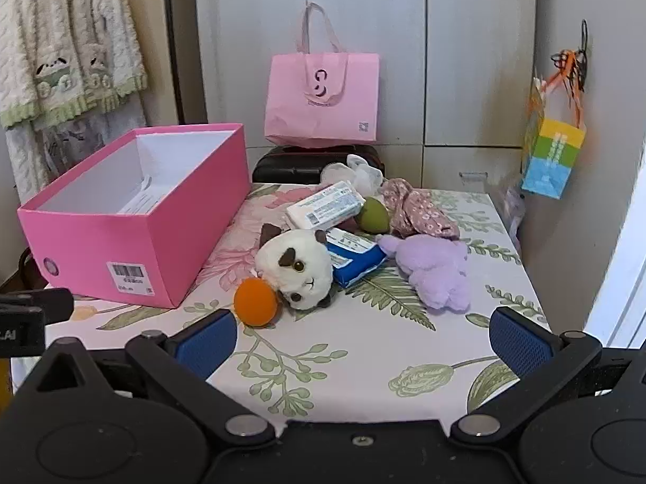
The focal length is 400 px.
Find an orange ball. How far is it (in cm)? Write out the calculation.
Position in the image: (256, 302)
Endpoints: (238, 286), (272, 320)
Span in the image = sqrt((272 - 238)^2 + (320 - 286)^2) = 48 px
Actual span ≈ 4.3 cm
Depth = focal length * actual span / span in the image = 400 * 4.3 / 48 = 35.8 cm
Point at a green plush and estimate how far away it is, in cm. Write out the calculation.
Position in the image: (374, 214)
Endpoints: (360, 209), (390, 225)
Span in the image = sqrt((390 - 360)^2 + (225 - 209)^2) = 34 px
Actual span ≈ 4.1 cm
Depth = focal length * actual span / span in the image = 400 * 4.1 / 34 = 48.2 cm
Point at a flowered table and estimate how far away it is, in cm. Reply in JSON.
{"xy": [356, 356], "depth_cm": 32.0}
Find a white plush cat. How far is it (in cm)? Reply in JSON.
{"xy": [298, 266], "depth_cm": 33.8}
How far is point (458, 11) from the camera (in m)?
1.022
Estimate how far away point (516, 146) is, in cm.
123.3
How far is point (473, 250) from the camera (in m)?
0.460
